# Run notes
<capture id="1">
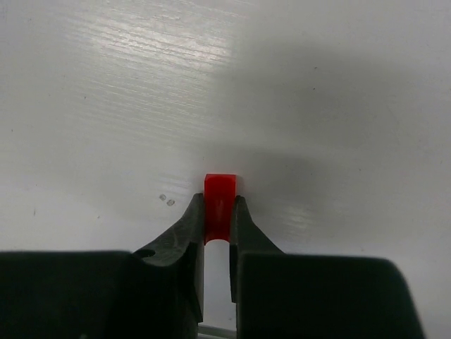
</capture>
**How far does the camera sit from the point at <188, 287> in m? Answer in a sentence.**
I'd estimate 0.079 metres.

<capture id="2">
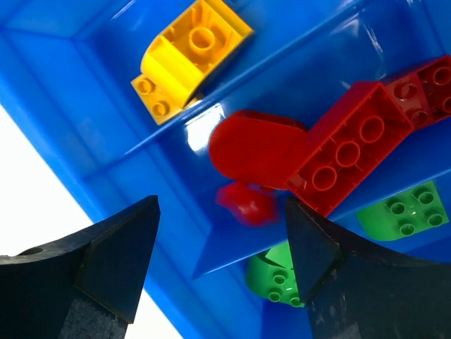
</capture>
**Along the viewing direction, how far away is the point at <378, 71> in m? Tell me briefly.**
About 0.163 metres from the camera.

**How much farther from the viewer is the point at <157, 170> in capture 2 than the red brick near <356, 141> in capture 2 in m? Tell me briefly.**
0.057 metres, approximately.

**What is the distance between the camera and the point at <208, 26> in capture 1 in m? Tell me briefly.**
0.124 metres, roughly.

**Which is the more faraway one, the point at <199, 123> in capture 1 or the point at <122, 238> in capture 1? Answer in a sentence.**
That's the point at <122, 238> in capture 1.

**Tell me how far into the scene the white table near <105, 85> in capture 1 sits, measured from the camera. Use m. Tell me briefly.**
0.133 metres.

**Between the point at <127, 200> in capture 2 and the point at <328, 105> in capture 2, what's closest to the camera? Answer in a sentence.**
The point at <127, 200> in capture 2 is in front.

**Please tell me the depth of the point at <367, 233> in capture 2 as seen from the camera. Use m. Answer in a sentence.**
The camera is 0.192 metres from the point at <367, 233> in capture 2.

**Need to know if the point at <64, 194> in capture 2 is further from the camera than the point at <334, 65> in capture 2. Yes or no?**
Yes.

